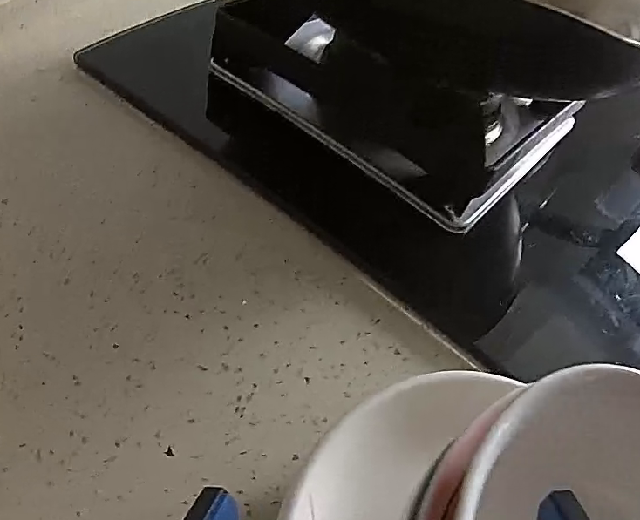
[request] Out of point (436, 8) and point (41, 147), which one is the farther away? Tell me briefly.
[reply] Point (41, 147) is further.
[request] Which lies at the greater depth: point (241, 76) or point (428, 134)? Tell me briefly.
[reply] point (241, 76)
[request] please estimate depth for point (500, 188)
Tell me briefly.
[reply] Maybe 303 mm.
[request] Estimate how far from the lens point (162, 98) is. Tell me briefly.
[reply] Depth: 316 mm.
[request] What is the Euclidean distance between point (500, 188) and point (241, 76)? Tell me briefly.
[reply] Looks like 175 mm.
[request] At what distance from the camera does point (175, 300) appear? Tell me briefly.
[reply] Its depth is about 238 mm.
